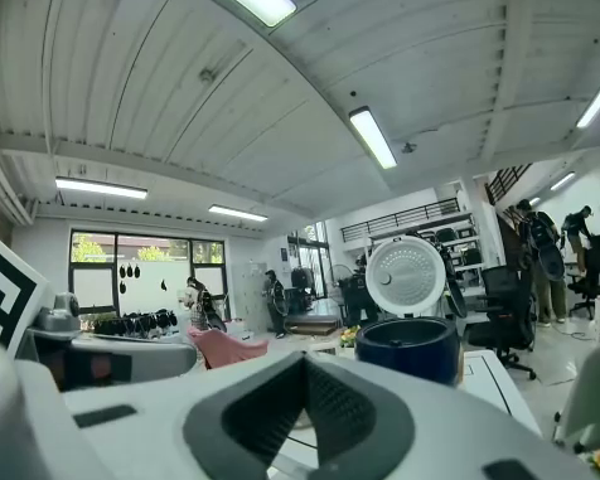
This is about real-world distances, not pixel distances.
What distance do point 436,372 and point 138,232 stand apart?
4792 mm

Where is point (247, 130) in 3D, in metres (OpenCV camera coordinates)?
(-0.595, -1.261, 2.028)

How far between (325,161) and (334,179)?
1.862 feet

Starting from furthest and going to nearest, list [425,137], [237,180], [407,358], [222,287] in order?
[222,287]
[237,180]
[425,137]
[407,358]

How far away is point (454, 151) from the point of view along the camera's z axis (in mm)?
2597

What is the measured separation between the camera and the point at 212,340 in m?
1.503

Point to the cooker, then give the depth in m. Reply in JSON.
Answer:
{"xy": [407, 347], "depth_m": 0.343}

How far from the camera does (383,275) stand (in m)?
0.637

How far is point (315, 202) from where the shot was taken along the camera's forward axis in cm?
423.8

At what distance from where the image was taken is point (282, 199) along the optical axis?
3.966 m

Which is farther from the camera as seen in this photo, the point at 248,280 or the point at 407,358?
the point at 248,280

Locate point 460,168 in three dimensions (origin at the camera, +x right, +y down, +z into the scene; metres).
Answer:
(3.049, -1.466, 2.936)

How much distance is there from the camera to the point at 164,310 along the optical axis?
10.216ft

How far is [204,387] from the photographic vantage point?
5.9cm

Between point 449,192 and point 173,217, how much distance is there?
640.8 cm

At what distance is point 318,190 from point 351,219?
1.932 metres

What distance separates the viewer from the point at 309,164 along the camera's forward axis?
111.70 inches

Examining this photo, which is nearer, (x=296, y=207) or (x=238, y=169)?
(x=238, y=169)
